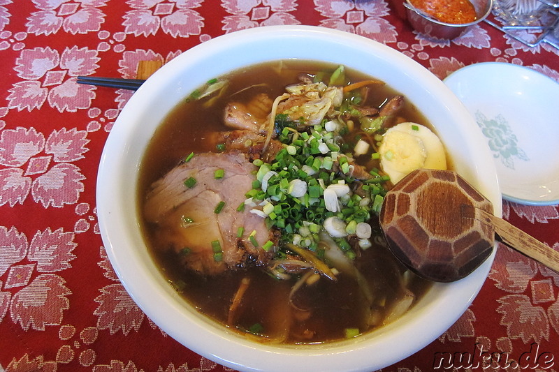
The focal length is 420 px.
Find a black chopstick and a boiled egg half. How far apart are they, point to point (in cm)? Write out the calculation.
Black chopstick: pixel (112, 82), depth ≈ 30.6 cm
Boiled egg half: pixel (410, 151), depth ≈ 26.7 cm
Difference in the image plane ≈ 21.1 cm
Depth difference = 30.6 - 26.7 = 3.9 cm
Total distance = √(difference in the image plane² + depth difference²) = √(21.1² + 3.9²) = 21.5 cm
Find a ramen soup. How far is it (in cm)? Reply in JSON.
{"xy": [285, 200], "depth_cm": 23.8}
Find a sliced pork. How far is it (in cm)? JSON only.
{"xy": [202, 218], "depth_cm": 24.7}
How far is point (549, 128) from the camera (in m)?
0.328
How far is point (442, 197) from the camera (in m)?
0.208
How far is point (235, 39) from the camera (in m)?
0.280
